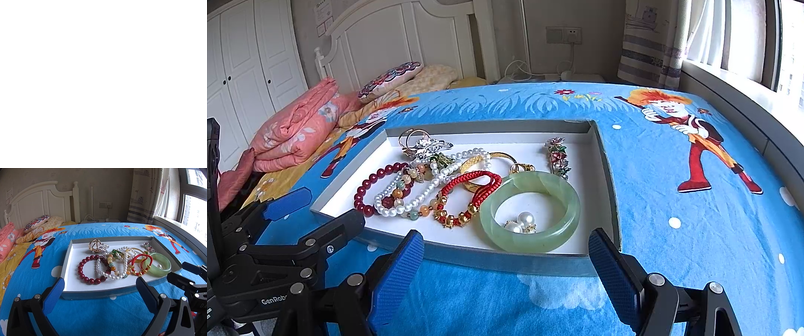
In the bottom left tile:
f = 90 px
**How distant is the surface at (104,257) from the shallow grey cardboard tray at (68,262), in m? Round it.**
0.09 meters.

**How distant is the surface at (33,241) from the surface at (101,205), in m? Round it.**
0.93 meters.

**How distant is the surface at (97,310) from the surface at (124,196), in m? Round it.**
1.26 meters.

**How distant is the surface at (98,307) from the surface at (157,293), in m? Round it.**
0.10 meters.

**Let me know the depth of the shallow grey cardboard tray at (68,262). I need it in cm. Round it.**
19 centimeters.

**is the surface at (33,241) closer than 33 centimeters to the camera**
No.

